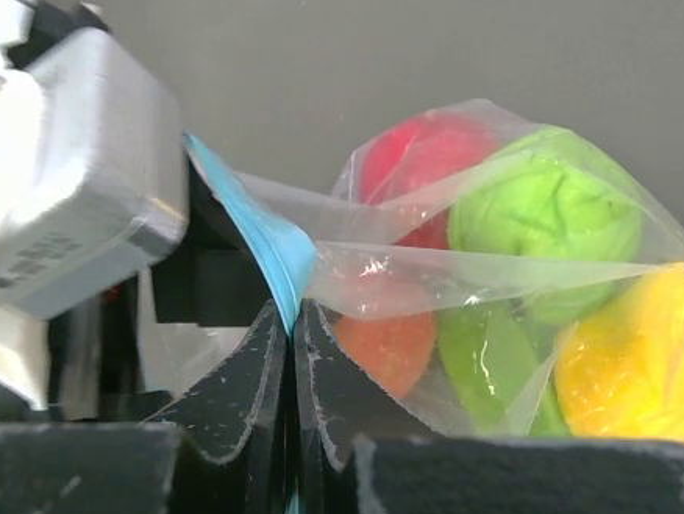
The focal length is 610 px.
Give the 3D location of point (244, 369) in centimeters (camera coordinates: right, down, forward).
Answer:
(-1.6, 1.8, 9.9)

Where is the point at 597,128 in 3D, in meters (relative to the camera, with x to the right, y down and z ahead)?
(0.138, -0.069, 0.335)

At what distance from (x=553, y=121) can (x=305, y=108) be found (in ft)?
0.488

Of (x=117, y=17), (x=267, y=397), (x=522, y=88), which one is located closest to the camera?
(x=267, y=397)

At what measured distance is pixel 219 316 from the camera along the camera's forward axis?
24.6 cm

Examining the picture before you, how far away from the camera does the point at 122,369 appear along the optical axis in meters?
0.179

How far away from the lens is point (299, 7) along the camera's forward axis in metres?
0.412

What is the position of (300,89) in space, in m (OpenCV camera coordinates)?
(-0.027, -0.108, 0.391)

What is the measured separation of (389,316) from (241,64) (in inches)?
9.05

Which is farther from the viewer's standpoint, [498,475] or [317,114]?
[317,114]

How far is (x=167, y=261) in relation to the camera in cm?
22.1

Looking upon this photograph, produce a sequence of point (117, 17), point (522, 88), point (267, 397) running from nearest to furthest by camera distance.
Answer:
point (267, 397)
point (522, 88)
point (117, 17)

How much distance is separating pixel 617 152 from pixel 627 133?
0.47 inches

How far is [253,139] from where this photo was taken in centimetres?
38.9

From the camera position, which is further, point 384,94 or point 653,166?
point 384,94

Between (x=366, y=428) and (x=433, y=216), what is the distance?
0.631 feet

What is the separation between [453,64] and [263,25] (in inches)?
5.43

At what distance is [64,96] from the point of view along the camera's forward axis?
0.322 ft

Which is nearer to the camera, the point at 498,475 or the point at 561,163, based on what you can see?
the point at 498,475

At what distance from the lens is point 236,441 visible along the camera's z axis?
0.229 feet

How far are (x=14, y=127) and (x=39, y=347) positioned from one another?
5.3 cm

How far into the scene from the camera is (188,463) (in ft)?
0.114

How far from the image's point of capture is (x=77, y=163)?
0.300 ft
